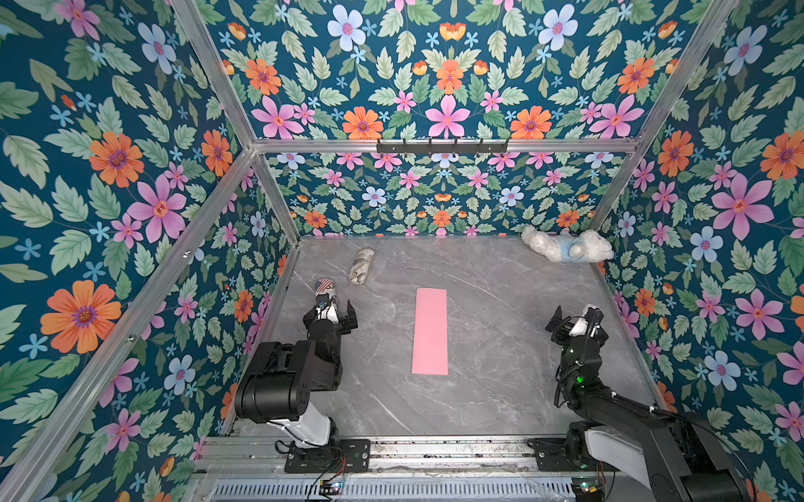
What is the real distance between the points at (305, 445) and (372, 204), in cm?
78.6
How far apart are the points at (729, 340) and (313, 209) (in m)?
1.271
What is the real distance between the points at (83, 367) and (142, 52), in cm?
60.4
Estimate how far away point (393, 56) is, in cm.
77.4
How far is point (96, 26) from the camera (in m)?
0.530
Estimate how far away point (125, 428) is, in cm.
58.1
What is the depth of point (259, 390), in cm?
46.4
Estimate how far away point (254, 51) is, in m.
0.765
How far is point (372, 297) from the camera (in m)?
1.055
